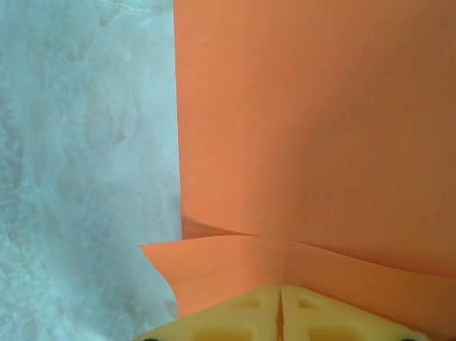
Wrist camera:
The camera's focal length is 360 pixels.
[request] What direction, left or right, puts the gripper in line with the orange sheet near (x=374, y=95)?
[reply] right
